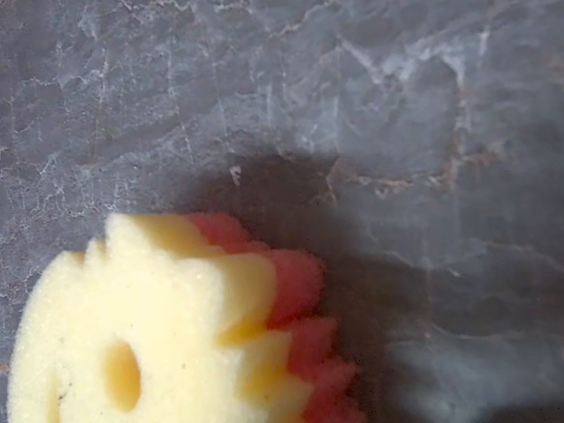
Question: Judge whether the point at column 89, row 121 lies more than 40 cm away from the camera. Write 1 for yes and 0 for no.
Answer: 0

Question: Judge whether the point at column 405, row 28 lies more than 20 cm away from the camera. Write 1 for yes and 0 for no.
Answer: 0

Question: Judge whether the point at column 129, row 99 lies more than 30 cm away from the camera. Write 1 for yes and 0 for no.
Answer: 0

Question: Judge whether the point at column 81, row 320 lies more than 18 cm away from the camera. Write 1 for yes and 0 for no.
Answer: 0

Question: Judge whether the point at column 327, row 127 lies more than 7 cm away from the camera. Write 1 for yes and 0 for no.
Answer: 1

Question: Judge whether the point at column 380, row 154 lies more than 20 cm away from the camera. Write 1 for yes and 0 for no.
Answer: 0

